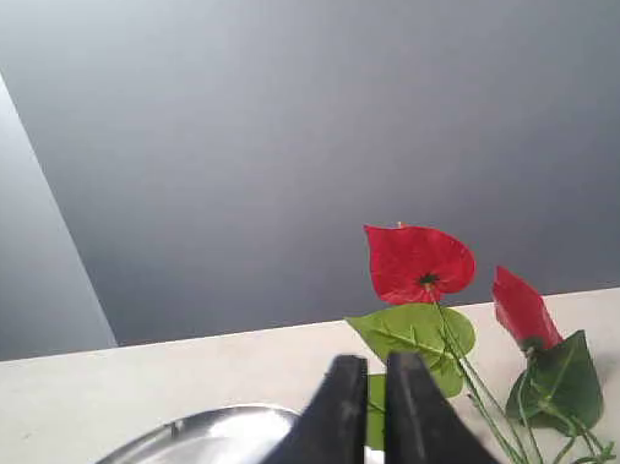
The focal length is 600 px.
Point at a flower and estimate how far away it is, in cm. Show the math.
Pixel: (419, 261)
Edge pixels: (370, 265), (474, 261)
Apparent size = √((474 − 370)² + (265 − 261)²) = 104 px
Physical size ≈ 9.4 cm
Distance = focal length × physical size / apparent size = 600 × 9.4 / 104 = 54.2 cm
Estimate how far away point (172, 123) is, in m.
1.029
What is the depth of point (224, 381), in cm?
69.3
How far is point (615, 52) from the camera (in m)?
0.863
